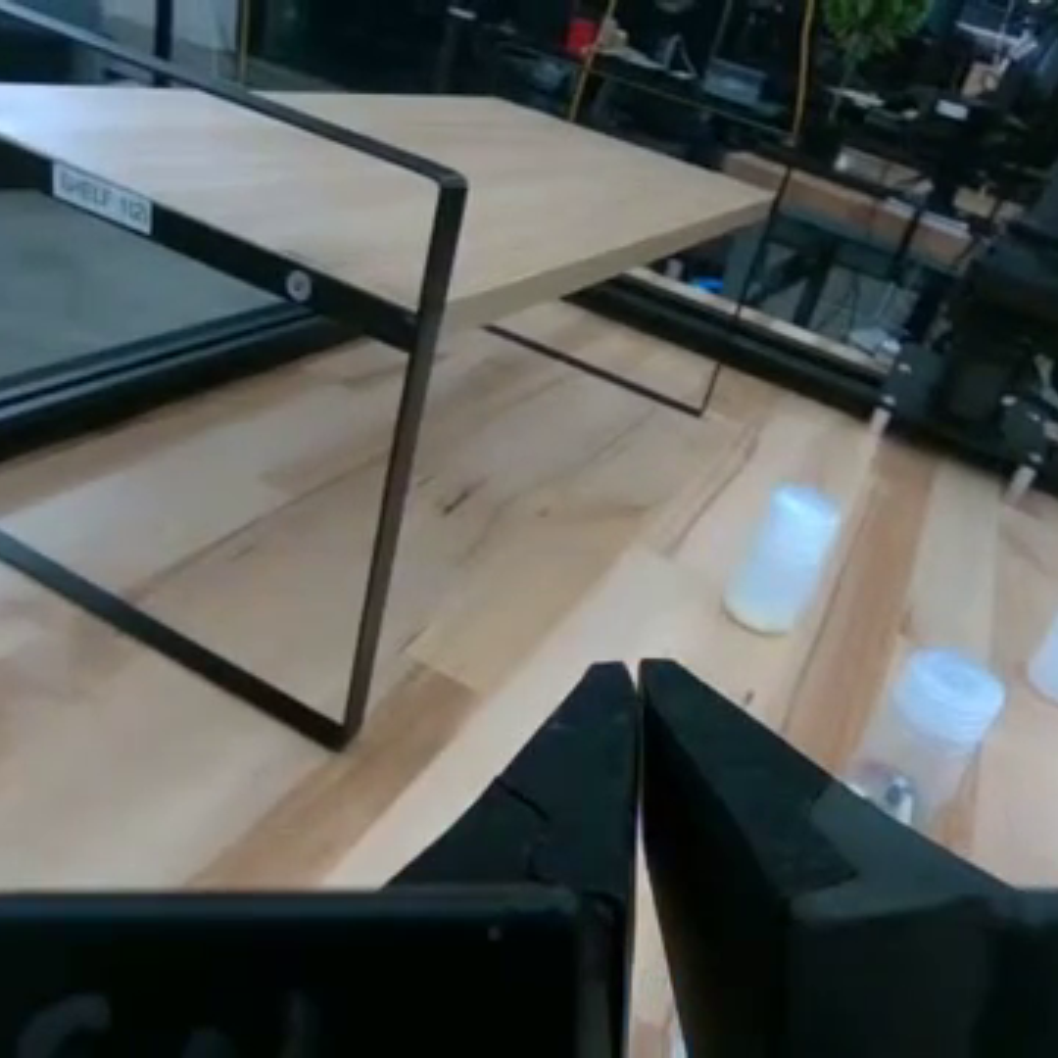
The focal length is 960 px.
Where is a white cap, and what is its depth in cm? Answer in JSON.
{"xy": [950, 695], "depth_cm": 31.8}
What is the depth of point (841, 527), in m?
0.552
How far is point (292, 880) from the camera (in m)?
0.265
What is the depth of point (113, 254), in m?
2.645
